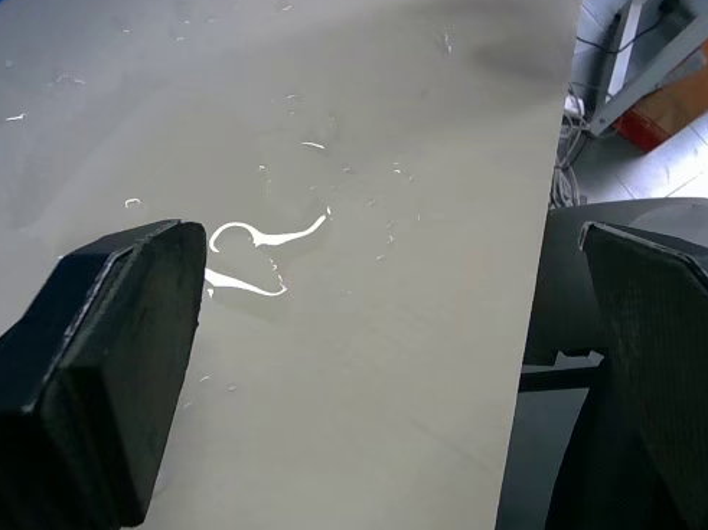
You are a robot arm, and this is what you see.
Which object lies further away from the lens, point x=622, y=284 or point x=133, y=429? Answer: point x=622, y=284
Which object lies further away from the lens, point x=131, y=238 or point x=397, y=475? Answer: point x=397, y=475
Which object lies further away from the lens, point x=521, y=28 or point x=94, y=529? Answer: point x=521, y=28
